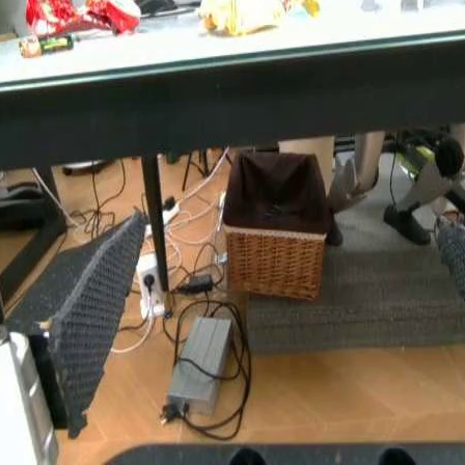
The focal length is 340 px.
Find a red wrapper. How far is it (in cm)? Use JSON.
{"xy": [51, 6], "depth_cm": 37.9}
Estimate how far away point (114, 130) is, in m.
0.210
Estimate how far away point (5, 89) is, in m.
0.201
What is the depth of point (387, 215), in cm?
137.8
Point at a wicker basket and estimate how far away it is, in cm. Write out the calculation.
Pixel: (277, 237)
Endpoints: (228, 259), (322, 267)
Apparent size = sqrt((322 - 228)^2 + (267 - 259)^2) = 94 px
Physical size: about 29.2 cm
Depth = focal length * physical size / apparent size = 340 * 29.2 / 94 = 105.6 cm
